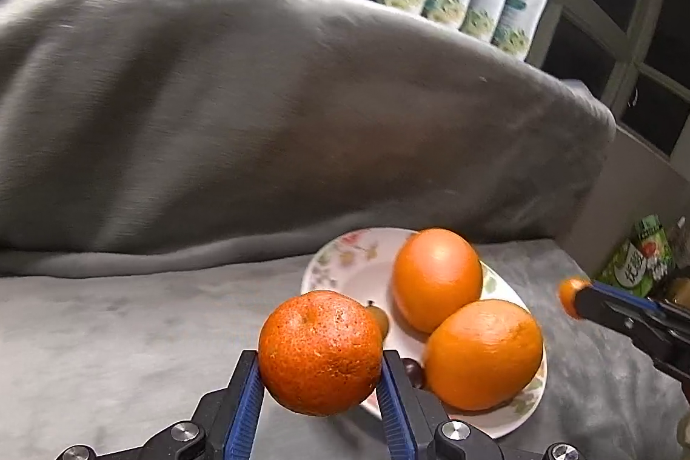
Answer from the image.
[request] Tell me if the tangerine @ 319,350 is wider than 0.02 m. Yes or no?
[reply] Yes
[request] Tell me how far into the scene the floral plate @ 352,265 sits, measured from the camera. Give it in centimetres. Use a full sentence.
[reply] Looking through the camera, the floral plate @ 352,265 is about 26.7 cm away.
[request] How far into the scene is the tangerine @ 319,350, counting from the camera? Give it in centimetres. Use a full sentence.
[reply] The tangerine @ 319,350 is at a depth of 10.0 cm.
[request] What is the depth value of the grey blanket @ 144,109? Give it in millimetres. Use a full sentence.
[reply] The grey blanket @ 144,109 lies at roughly 187 mm from the camera.
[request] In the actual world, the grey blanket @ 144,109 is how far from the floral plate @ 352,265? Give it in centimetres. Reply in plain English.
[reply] Straight-line distance, the grey blanket @ 144,109 to the floral plate @ 352,265: 17.5 cm.
